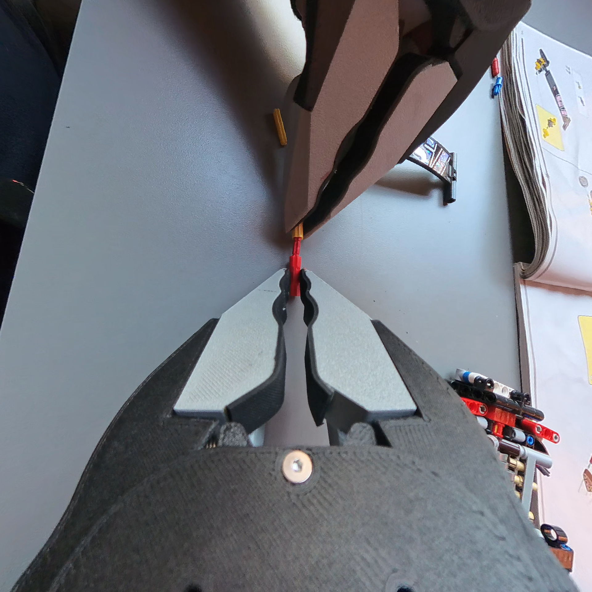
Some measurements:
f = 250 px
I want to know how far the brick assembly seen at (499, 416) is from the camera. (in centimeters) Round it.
15 centimeters
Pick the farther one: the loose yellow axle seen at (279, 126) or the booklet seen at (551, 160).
the booklet
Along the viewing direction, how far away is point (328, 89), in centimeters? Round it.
10 centimeters
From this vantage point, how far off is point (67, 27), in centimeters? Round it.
23 centimeters
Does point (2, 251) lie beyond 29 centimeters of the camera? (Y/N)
N
